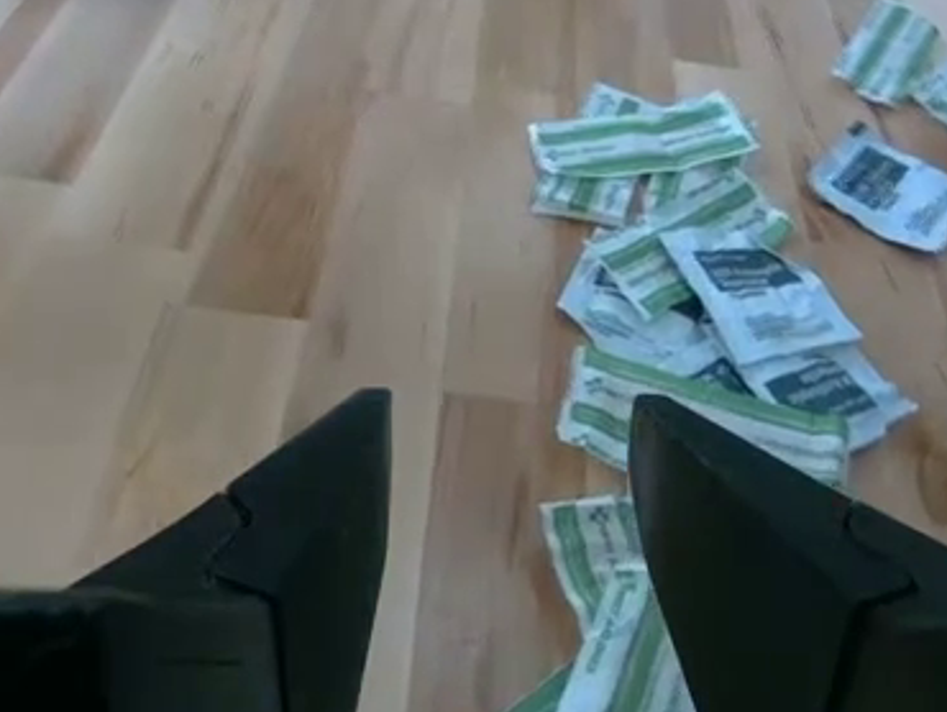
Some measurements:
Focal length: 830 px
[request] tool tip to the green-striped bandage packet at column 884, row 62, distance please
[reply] Right now, the green-striped bandage packet at column 884, row 62 is 36.7 centimetres from the gripper tips.
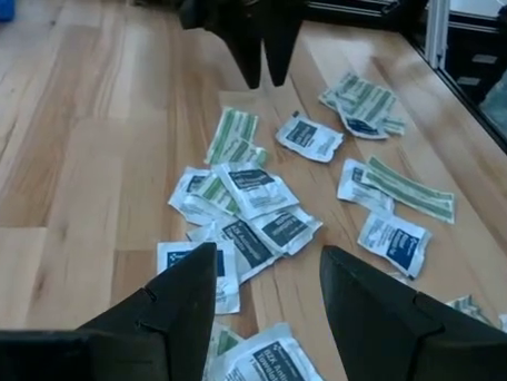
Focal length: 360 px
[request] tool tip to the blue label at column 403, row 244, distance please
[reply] Right now, the blue label at column 403, row 244 is 20.8 centimetres from the gripper tips.
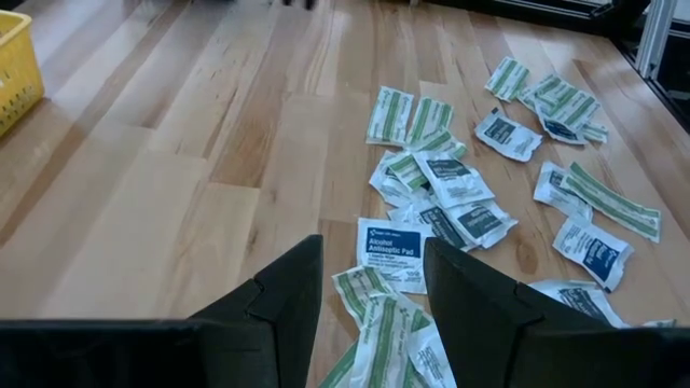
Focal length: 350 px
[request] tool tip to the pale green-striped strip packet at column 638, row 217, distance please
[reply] Right now, the pale green-striped strip packet at column 638, row 217 is 30.3 centimetres from the gripper tips.
